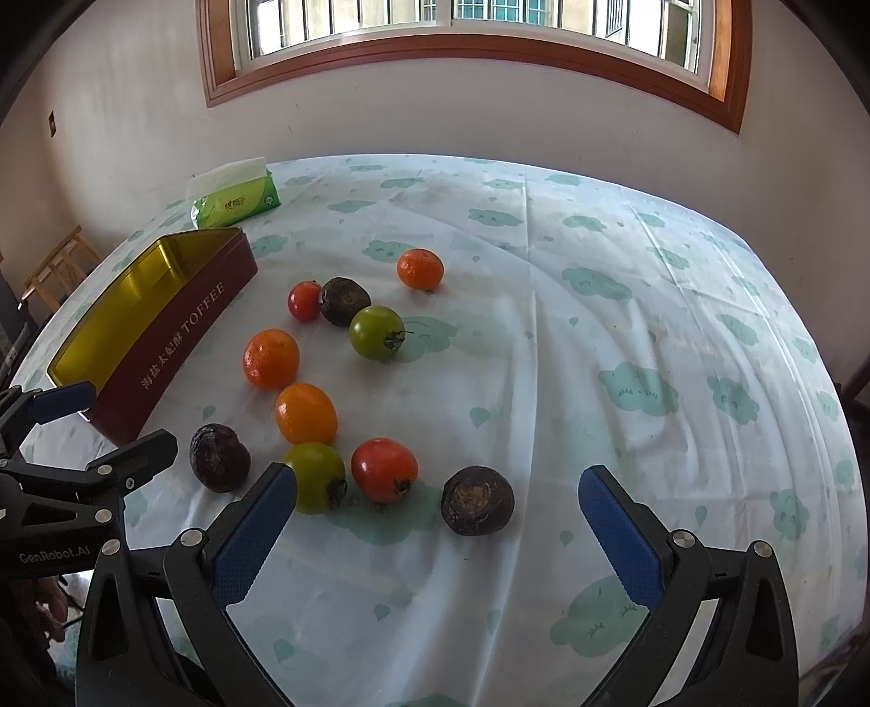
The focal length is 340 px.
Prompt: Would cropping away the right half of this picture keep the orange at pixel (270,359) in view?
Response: yes

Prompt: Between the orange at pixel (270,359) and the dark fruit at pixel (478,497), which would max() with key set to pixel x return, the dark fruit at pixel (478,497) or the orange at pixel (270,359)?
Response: the dark fruit

